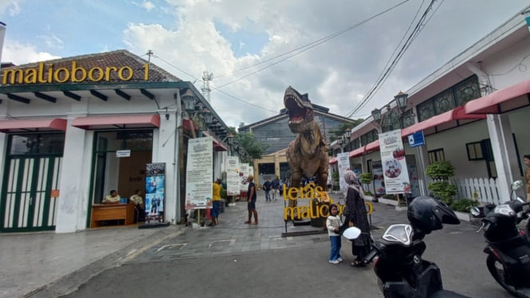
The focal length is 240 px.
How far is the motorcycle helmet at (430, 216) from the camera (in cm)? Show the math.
Edges: (407, 218), (458, 218)
Physical span ≈ 36.1 cm
Span in pixels = 458 − 407 = 51 px
Distance = focal length × physical span ÷ span in pixels = 240 × 36.1 ÷ 51 = 169.9 cm
